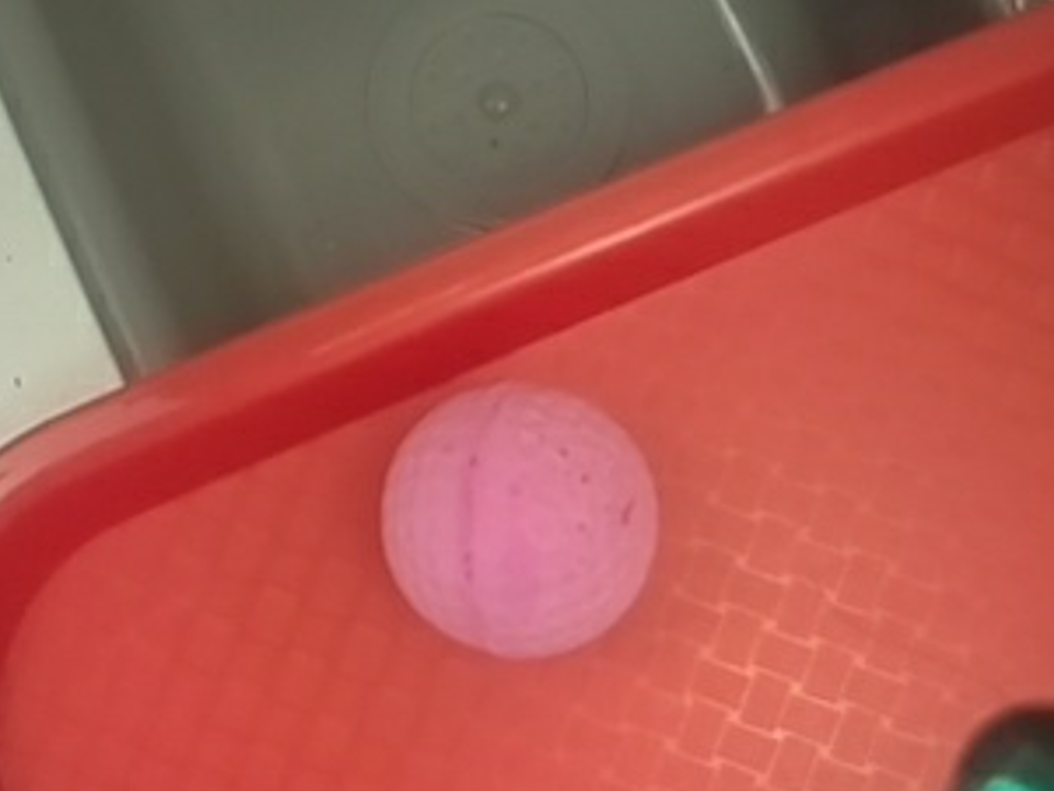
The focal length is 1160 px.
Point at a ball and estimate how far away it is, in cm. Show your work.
Pixel: (519, 523)
Endpoints: (483, 650), (557, 391)
Size in the image = √((557 - 483)² + (650 - 391)²) = 269 px
Actual size ≈ 3.9 cm
Distance = focal length × actual size / size in the image = 1160 × 3.9 / 269 = 16.8 cm
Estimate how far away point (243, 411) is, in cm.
18.0
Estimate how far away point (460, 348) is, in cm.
18.6
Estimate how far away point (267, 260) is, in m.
0.205
